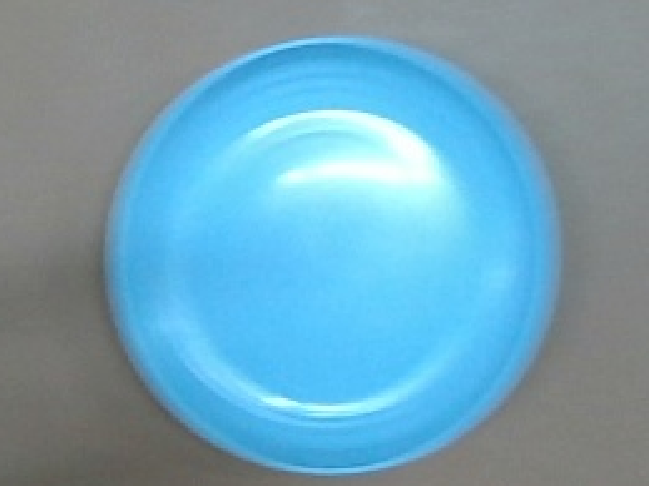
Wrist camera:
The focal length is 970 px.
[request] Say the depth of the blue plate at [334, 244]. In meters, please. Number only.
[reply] 0.453
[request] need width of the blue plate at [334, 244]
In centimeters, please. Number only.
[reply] 20.1
